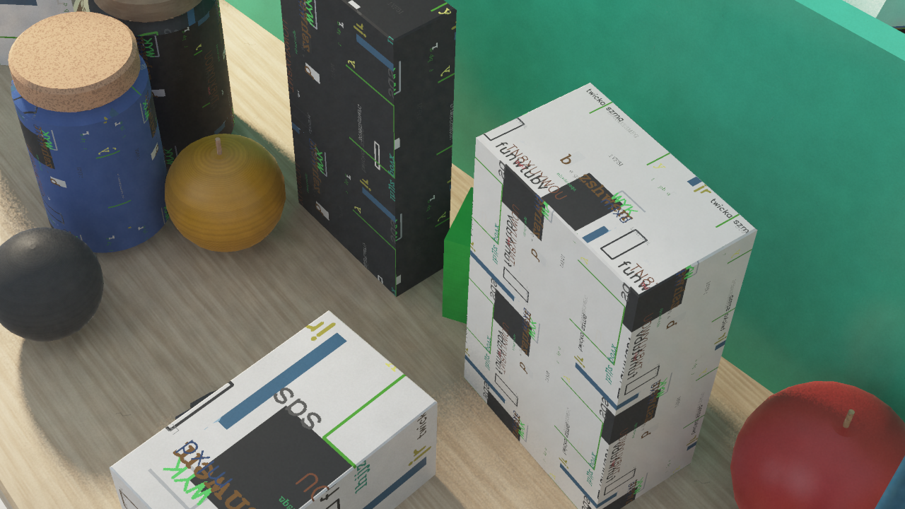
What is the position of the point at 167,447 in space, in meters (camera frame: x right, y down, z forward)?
(-0.121, 0.082, 0.574)

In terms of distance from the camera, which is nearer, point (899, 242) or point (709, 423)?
point (899, 242)

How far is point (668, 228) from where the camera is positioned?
1.703 feet

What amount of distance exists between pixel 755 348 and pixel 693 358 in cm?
11.2

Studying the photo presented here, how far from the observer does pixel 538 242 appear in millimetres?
545

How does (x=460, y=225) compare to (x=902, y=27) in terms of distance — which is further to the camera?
(x=902, y=27)

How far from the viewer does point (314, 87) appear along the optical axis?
2.176 ft

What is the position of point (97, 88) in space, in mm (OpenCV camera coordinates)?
(-168, -79, 640)

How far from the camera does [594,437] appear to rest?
580 mm

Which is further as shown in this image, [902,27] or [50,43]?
[902,27]

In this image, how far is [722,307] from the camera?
1.799ft

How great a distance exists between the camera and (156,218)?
721 mm

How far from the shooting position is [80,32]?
0.663 meters

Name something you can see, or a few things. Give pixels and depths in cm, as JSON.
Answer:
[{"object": "box", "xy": [375, 127], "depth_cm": 63.2}]

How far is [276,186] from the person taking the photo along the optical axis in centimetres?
70.3

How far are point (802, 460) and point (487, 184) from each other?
17.5 cm

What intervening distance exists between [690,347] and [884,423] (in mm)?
95

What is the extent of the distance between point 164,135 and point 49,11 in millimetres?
117
